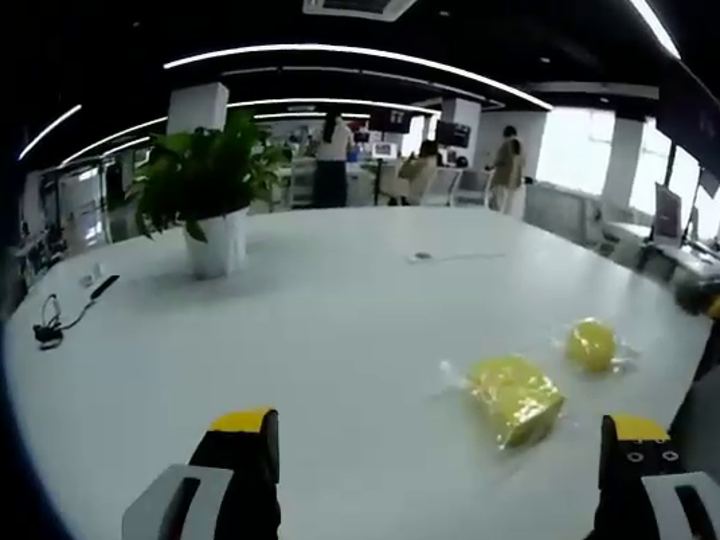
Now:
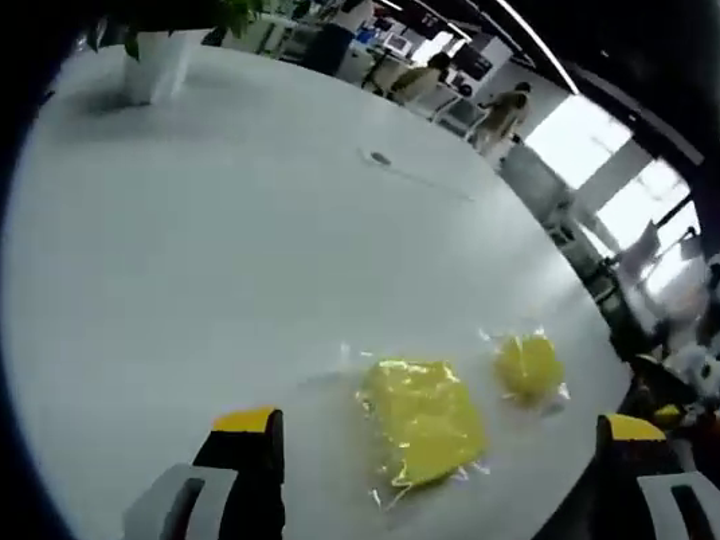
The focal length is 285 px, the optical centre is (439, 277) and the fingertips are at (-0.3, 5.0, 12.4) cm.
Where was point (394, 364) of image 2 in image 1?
[485, 363]
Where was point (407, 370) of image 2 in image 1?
[496, 365]
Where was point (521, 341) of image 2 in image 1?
[577, 330]
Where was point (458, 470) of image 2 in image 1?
[555, 427]
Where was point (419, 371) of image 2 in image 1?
[502, 362]
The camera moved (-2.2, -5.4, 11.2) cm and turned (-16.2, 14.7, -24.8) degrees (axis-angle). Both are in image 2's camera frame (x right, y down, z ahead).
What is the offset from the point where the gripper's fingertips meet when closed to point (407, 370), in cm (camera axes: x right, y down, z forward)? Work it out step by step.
In image 1: (496, 365)
Lens distortion: small
With the camera's turn undone = (496, 365) rotated by (16.2, -14.7, 24.8) degrees = (400, 283)
Parallax in y = 283 - 370 = -87 px
Pixels from centre = 283 - 277 = 6 px
Depth = (focal length · move down - pixels from centre · move ahead) / parallax = (285 · (-5.4) - 6 · 11.2) / (-87) = (-1539 - 67.2) / (-87) = -1606.2 / (-87) = 18.5 cm
Right of the camera ≈ -2.2 cm
Down from the camera ≈ 6.2 cm
Offset = (right, down, depth) - fingertips = (-2.2, 6.2, 18.5) - (-0.3, 5.0, 12.4) = (-1.9, 1.2, 6.1) cm
If I closed now, would that point be between the fingertips? no
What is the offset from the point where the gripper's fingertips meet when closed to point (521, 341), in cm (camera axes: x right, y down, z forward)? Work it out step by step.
In image 1: (577, 330)
Lens distortion: too large to triangulate
Estimated depth ≈ 31.3 cm
Right of the camera ≈ 9.4 cm
Down from the camera ≈ 7.4 cm
Offset = (right, down, depth) - fingertips = (9.4, 7.4, 31.3) - (-0.3, 5.0, 12.4) = (9.7, 2.4, 18.9) cm
If I closed now, would that point be between the fingertips? no
